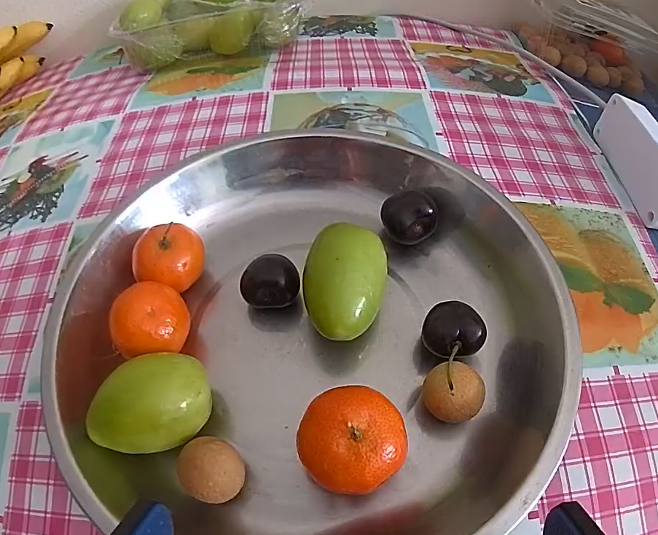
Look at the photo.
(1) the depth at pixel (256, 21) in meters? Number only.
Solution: 0.36
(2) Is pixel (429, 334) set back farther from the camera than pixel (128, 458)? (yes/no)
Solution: yes
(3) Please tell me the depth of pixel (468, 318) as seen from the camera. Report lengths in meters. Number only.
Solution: 0.18
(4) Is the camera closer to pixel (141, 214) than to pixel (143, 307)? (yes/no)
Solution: no
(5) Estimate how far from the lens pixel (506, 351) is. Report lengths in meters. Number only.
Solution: 0.19
